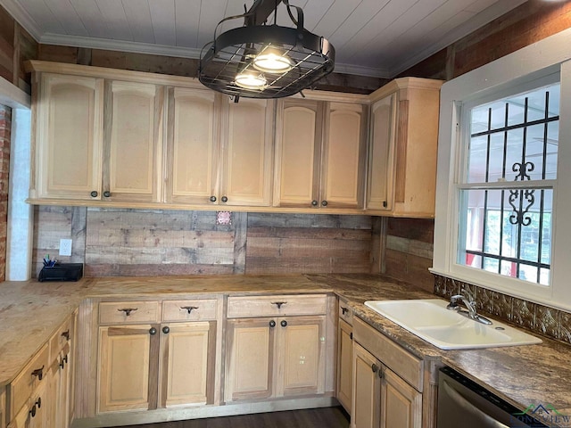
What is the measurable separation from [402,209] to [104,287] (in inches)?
80.5

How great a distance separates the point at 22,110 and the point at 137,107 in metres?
0.74

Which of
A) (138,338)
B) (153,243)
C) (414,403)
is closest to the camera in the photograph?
(414,403)

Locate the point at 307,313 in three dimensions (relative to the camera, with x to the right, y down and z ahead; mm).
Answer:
(153, 697, 2779)

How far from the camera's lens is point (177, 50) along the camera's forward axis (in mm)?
2990

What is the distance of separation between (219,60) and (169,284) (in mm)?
1707

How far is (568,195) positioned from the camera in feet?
5.84

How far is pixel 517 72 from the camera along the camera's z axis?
2.05 metres

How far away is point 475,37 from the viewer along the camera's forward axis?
7.93ft

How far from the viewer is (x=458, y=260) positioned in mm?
2527

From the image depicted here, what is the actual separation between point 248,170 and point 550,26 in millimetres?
1935

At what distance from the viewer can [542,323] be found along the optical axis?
1.91m

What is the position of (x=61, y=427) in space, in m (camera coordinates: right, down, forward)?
(-1.19, 1.13, 2.10)

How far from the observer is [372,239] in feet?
11.4

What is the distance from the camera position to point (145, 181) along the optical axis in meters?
2.74

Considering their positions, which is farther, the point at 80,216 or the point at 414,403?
the point at 80,216

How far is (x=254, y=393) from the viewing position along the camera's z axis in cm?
271

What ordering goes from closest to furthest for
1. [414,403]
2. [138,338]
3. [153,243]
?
[414,403]
[138,338]
[153,243]

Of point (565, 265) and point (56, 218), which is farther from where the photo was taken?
point (56, 218)

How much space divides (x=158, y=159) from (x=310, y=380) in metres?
1.89

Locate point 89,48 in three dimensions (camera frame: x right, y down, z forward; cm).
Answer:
(-143, -121, 290)

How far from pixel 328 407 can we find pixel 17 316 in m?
2.09

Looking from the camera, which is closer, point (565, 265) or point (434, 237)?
point (565, 265)
